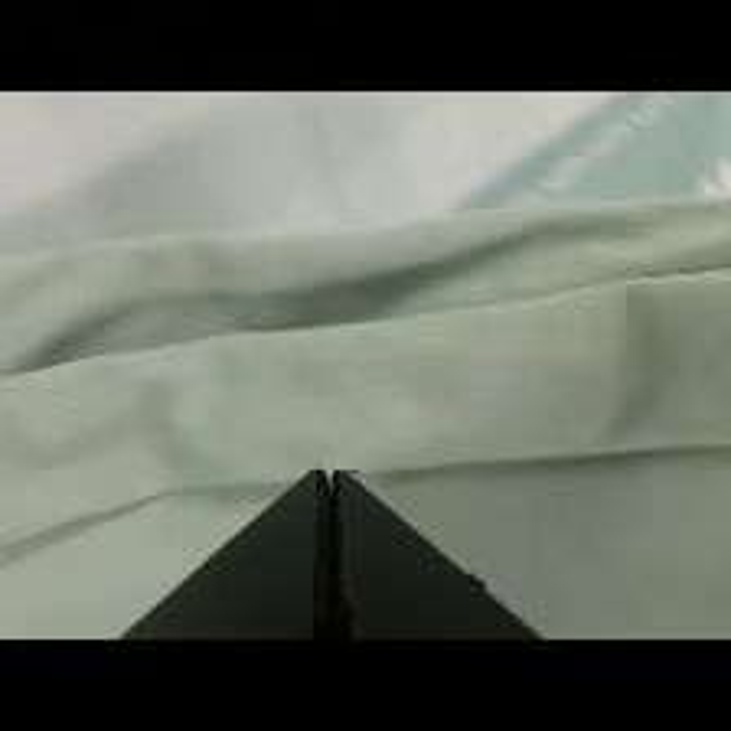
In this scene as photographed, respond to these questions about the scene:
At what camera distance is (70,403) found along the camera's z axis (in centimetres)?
24.3

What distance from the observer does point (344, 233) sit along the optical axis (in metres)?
0.29

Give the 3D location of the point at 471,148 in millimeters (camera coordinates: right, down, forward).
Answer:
(55, -96, 328)

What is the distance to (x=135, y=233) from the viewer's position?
0.824ft

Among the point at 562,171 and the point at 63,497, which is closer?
the point at 63,497

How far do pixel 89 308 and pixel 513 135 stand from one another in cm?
20.0

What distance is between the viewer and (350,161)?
0.29m

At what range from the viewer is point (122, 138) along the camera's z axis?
0.25 m

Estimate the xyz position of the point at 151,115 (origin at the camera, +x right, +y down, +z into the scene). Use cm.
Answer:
(-6.1, -8.4, 25.2)

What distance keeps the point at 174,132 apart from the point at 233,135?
0.070 feet

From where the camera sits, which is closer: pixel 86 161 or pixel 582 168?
pixel 86 161

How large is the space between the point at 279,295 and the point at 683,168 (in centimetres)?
25.2

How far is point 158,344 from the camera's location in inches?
10.41

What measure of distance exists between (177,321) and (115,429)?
42 millimetres

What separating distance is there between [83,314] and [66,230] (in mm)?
26

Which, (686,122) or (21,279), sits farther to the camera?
(686,122)

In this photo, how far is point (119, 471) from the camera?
25.7cm

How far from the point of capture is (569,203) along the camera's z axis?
1.187ft

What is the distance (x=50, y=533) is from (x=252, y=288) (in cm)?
10.5

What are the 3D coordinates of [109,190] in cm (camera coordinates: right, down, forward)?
(-7.2, -5.9, 24.6)

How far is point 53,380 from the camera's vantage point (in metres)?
0.24
